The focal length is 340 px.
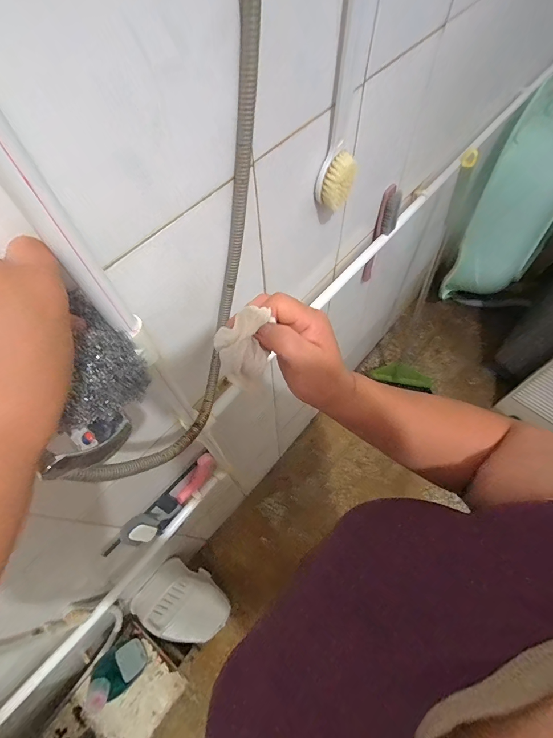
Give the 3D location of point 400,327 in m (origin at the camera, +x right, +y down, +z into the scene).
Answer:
(0.587, -0.198, 1.616)

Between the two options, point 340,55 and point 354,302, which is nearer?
point 340,55

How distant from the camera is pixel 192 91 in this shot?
0.808 ft

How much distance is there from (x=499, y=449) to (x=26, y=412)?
371 mm

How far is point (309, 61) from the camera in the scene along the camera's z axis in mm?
352

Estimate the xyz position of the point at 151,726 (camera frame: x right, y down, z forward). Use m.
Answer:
(-0.300, 0.862, 0.824)

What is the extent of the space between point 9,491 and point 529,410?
1758 millimetres

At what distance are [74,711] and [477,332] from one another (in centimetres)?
201.5

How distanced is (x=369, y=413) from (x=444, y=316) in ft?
5.158

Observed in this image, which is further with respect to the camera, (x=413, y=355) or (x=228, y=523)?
(x=413, y=355)

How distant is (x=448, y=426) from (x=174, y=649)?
1092 millimetres

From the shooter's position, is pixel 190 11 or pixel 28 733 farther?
pixel 28 733

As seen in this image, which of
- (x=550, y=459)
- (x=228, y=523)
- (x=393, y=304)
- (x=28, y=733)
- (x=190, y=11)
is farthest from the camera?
(x=393, y=304)

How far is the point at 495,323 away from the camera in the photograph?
1701 millimetres

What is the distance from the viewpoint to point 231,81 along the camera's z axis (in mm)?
266

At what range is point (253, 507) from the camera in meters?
1.339

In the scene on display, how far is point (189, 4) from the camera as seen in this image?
0.216m

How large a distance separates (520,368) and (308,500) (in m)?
1.041

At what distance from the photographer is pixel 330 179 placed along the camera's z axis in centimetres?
43.1

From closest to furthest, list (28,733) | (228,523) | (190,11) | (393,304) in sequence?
(190,11)
(28,733)
(228,523)
(393,304)

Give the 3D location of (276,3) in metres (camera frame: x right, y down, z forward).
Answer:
(0.000, -0.346, 0.324)

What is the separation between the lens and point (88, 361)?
0.234 m

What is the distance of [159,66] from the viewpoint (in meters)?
0.222
